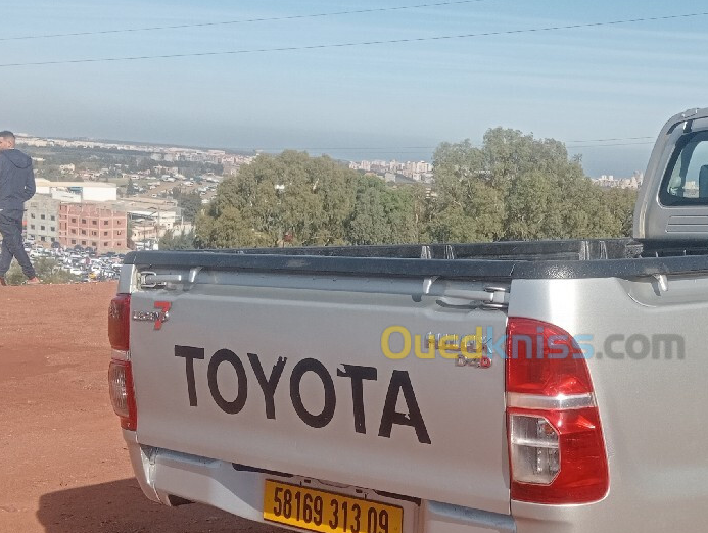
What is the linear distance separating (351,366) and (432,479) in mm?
415

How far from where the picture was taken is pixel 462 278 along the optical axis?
324 centimetres

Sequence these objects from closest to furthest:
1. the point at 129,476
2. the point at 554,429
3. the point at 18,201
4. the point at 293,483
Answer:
the point at 554,429, the point at 293,483, the point at 129,476, the point at 18,201

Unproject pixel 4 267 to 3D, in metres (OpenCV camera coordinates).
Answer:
(-4.59, 0.03, 17.18)

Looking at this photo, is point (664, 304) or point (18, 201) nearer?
point (664, 304)

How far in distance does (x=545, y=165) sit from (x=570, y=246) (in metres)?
26.1

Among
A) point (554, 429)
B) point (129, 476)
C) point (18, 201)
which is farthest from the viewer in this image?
point (18, 201)

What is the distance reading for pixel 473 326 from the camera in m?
3.18

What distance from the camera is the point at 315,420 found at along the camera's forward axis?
370 cm

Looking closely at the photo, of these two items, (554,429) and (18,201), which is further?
(18,201)

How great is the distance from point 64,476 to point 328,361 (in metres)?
4.17

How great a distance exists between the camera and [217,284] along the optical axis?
4094mm

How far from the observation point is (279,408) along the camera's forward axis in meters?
3.82

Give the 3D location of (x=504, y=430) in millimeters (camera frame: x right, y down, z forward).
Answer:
(388, 425, 3138)

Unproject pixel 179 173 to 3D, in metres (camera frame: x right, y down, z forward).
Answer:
(-4.28, -2.30, 31.73)

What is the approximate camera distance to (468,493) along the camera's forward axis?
10.7 ft

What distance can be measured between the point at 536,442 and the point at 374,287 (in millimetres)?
702

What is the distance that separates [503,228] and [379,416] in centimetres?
2565

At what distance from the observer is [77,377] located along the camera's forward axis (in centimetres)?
1092

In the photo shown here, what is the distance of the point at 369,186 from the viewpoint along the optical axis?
28.4 metres

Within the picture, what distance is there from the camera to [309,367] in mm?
3687

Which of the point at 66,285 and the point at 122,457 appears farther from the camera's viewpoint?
the point at 66,285

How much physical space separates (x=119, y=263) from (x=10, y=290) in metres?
12.2
